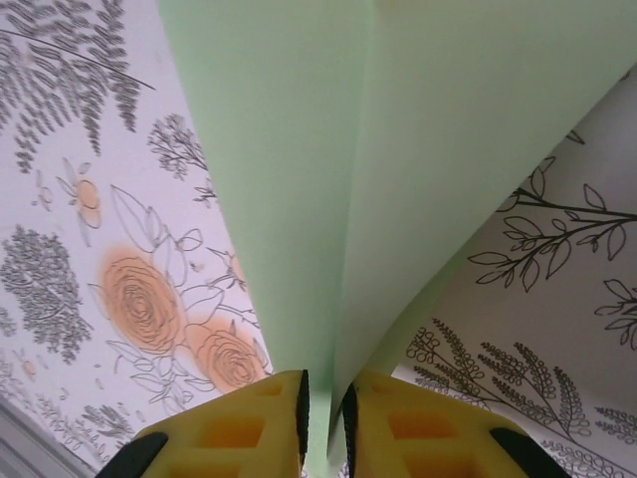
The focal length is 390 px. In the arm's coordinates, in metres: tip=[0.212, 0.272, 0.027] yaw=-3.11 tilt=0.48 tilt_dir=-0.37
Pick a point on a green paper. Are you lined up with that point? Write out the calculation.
Green paper: at (368, 128)
Going straight down, the gripper lands at: (346, 359)
Offset right in the image ≈ 0.005 m
Offset up in the image ≈ 0.060 m
Image right, in the arm's axes = (cos(yaw), sin(yaw)) = (cos(-3.11), sin(-3.11)) = (-1.000, -0.032)
Image up, in the arm's axes = (-sin(yaw), cos(yaw)) = (0.032, -1.000)
Move = offset right * image right + offset up * image up = 0.005 * (-1.000, -0.032) + 0.060 * (0.032, -1.000) = (-0.003, -0.060) m
New position = tip + move = (0.212, 0.272) + (-0.003, -0.060) = (0.209, 0.212) m
Length of the move = sqrt((-0.003)^2 + (-0.060)^2) = 0.060 m
Lined up (within 0.02 m)? 0.060 >= 0.02, so no
